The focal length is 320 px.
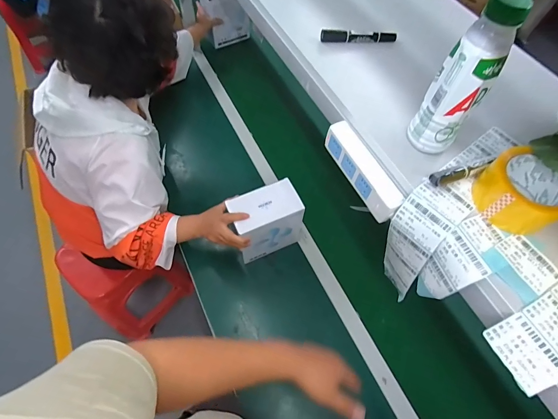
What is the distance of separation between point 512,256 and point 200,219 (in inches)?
23.86

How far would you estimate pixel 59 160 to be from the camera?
0.73m

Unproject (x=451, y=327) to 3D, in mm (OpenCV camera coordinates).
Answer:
(407, 278, 754)

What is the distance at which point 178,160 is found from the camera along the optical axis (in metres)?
1.05

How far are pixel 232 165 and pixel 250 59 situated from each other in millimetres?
560

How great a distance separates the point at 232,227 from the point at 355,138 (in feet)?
1.13

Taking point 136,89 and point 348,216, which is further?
point 348,216

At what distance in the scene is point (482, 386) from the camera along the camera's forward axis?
72.9cm

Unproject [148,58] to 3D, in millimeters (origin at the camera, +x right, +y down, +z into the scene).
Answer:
(-266, -308, 652)

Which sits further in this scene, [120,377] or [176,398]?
[176,398]

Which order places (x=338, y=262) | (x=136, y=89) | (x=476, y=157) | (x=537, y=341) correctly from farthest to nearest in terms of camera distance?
(x=338, y=262) > (x=136, y=89) > (x=476, y=157) > (x=537, y=341)

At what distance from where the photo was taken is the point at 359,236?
875mm

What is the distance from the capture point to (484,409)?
723mm

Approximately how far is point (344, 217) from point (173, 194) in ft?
1.70

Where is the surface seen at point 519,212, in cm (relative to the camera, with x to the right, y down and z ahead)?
(29.6, 0.3, 39.2)

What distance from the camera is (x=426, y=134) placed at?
446 millimetres

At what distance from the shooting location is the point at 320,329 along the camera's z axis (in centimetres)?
86.3

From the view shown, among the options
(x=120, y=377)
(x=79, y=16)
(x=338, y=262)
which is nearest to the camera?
(x=120, y=377)

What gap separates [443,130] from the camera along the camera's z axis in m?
0.43

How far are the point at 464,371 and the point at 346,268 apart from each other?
35.6 centimetres

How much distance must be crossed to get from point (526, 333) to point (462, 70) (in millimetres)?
304

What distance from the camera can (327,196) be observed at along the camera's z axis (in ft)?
3.00
